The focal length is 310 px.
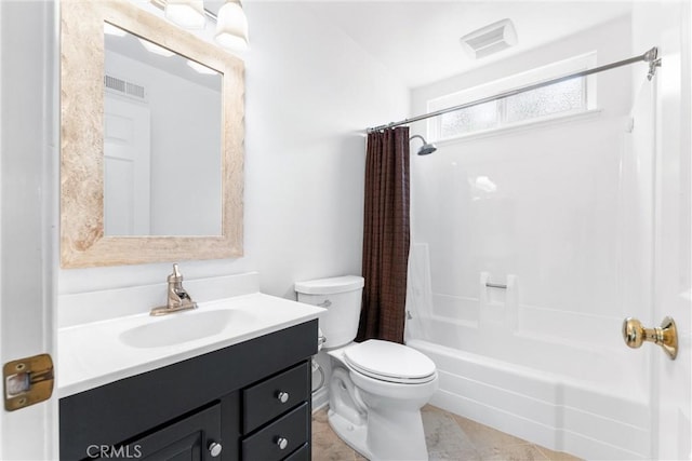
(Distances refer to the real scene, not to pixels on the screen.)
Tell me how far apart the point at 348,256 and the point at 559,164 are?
1.57 m

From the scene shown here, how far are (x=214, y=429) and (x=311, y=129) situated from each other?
1.50 meters

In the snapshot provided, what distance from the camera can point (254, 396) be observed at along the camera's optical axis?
947mm

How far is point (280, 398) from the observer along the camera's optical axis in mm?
1023

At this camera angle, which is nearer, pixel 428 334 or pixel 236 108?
pixel 236 108

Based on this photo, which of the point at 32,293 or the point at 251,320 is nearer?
the point at 32,293

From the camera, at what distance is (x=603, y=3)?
1771mm

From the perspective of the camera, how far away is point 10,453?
0.32 meters

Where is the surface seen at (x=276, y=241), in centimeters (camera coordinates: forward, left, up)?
(161, 36, -6)

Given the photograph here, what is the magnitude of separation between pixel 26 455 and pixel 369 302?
6.08 feet

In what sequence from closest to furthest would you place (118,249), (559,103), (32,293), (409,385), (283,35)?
(32,293)
(118,249)
(409,385)
(283,35)
(559,103)

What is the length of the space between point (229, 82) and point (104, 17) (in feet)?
1.49

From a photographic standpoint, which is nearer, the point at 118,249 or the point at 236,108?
the point at 118,249

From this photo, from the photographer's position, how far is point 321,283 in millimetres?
1724

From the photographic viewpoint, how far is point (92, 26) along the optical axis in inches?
39.7

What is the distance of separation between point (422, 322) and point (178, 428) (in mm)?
2112

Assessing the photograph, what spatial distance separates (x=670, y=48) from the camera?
64 cm

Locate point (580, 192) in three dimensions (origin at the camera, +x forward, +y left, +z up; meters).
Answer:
(2.05, -1.54, 0.25)

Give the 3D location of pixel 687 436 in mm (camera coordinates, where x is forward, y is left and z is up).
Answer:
(490, -538, -326)

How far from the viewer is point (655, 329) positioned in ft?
1.95

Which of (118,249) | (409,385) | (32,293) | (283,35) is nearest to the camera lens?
(32,293)

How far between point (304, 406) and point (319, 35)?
77.4 inches

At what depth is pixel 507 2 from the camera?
1.74 metres
